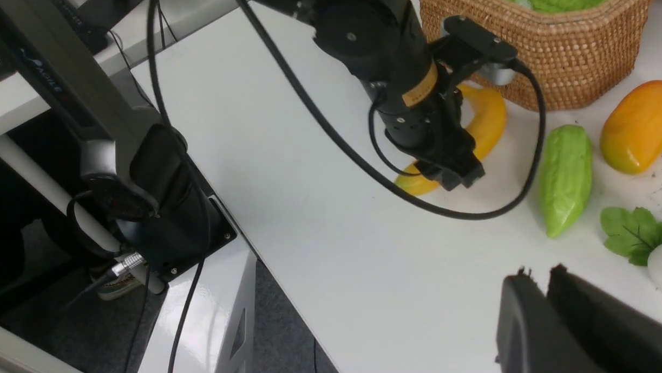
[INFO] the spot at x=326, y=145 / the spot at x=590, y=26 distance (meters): 0.334
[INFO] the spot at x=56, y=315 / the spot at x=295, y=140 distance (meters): 1.392
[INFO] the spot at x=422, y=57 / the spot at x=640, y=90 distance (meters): 0.284
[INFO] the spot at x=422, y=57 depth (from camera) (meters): 0.376
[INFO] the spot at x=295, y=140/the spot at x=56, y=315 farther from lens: spot at x=56, y=315
